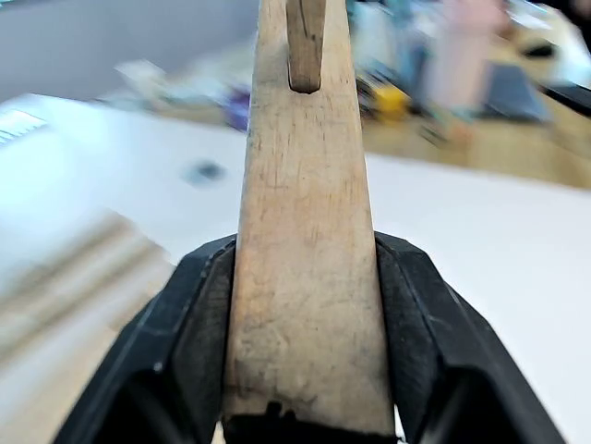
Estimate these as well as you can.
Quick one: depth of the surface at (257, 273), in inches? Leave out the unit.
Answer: 3.1
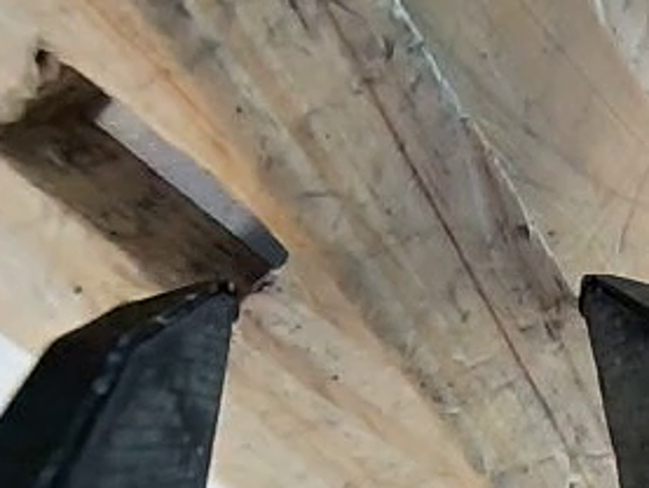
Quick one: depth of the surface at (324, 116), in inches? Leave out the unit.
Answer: 3.7
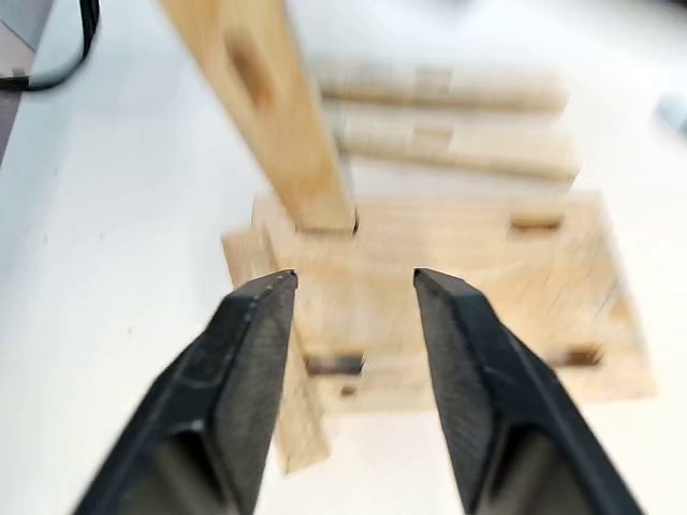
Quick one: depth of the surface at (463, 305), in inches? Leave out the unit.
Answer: 2.7
